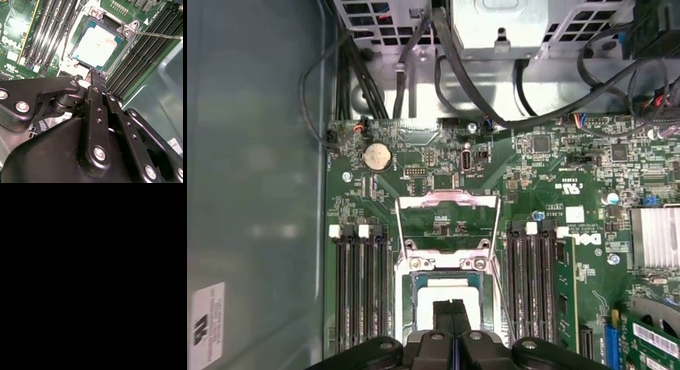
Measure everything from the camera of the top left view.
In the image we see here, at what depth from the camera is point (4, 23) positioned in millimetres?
179

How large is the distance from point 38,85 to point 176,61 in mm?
181

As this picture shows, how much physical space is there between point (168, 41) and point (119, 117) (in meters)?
0.151

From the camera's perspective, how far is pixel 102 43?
19.1 cm

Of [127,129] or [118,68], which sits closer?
[127,129]

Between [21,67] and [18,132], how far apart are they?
170mm

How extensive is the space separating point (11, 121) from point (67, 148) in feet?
0.088

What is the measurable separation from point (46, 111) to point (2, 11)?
14.7 centimetres

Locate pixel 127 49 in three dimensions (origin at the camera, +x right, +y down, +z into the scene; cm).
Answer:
(4.8, -5.6, 20.5)

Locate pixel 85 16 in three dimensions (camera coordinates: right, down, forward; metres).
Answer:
(-0.007, -0.089, 0.177)

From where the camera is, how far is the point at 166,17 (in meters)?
0.181

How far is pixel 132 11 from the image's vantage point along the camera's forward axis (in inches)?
6.99

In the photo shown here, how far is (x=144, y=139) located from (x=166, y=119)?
8.1 centimetres

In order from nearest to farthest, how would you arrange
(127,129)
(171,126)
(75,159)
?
(75,159), (127,129), (171,126)

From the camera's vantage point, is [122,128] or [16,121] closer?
[16,121]

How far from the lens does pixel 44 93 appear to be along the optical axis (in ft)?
0.292

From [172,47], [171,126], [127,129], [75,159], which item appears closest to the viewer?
[75,159]

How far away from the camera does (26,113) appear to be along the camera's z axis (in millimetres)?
67

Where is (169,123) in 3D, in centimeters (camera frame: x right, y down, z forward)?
(8.4, 3.5, 16.7)

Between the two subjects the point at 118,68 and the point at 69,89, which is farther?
the point at 118,68

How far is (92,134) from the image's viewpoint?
2.77 inches

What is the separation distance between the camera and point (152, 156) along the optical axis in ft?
0.331

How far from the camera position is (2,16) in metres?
0.174
